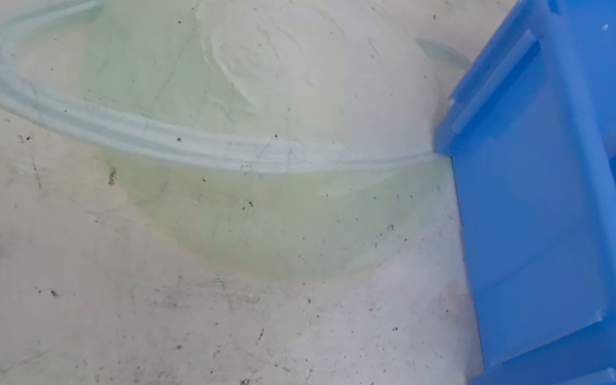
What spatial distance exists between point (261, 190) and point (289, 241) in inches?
1.10

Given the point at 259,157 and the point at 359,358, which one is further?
the point at 259,157

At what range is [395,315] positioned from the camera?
0.260m

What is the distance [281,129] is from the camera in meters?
0.292

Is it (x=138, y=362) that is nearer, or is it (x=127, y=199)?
(x=138, y=362)

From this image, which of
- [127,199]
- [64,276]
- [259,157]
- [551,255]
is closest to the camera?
[551,255]

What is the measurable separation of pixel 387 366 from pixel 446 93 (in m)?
0.170

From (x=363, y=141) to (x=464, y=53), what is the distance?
11.1 cm

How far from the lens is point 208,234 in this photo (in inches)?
10.12

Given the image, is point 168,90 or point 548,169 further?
point 168,90

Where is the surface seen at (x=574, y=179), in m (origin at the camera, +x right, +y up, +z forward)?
(0.104, 0.005, 0.193)

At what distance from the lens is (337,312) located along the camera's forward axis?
0.254 m

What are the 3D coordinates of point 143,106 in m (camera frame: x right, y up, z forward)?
(-0.074, 0.037, 0.279)

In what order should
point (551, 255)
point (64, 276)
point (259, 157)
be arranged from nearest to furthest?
1. point (551, 255)
2. point (64, 276)
3. point (259, 157)

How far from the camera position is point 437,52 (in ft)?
1.148

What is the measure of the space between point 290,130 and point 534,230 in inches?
5.37

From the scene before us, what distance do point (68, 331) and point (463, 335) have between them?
0.573 ft

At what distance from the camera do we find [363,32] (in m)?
0.339

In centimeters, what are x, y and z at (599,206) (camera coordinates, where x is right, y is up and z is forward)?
(10.5, -0.4, 17.6)

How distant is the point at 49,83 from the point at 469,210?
8.21 inches

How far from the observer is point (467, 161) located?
0.291m

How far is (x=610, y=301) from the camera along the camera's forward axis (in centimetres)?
16.5

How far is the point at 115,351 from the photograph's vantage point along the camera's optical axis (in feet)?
0.745
